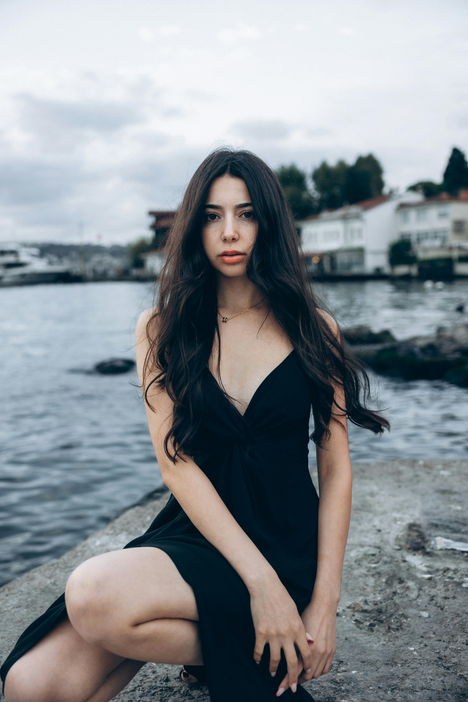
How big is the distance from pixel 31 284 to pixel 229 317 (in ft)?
269

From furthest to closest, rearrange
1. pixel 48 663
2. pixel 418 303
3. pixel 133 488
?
pixel 418 303
pixel 133 488
pixel 48 663

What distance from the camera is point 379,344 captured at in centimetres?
1258

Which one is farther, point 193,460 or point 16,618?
point 16,618

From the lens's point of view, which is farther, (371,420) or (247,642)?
(371,420)

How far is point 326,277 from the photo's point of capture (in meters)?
48.2

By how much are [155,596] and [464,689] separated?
1.15 m

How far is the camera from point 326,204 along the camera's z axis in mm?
62812

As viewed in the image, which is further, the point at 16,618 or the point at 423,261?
the point at 423,261

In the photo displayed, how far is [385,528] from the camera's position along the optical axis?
123 inches

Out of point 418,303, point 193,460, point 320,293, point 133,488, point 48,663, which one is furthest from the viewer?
point 418,303

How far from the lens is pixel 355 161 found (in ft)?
216

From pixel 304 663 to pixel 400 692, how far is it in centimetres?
56

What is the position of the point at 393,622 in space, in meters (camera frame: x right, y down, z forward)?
(0.62, 1.06, 2.32)

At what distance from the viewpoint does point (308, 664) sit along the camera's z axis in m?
1.55

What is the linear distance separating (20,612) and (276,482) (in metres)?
1.47

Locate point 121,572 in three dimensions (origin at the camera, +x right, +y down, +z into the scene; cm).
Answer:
(-27, 53, 143)

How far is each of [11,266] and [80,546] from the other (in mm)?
82786

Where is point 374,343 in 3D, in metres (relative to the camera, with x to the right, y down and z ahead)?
(3.17, -0.17, 13.41)

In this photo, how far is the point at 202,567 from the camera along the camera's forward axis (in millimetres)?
1535

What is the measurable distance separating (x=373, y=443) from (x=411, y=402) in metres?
2.25

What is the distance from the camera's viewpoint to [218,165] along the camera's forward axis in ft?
6.15

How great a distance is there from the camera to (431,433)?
22.1ft
